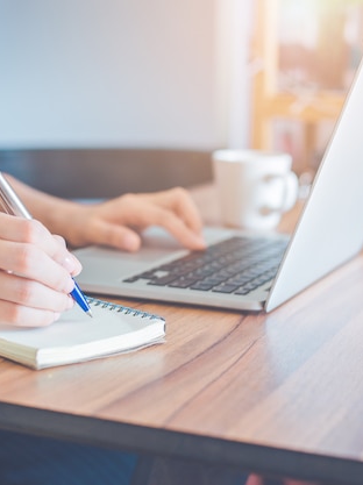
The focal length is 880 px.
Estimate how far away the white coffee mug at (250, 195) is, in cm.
126.1
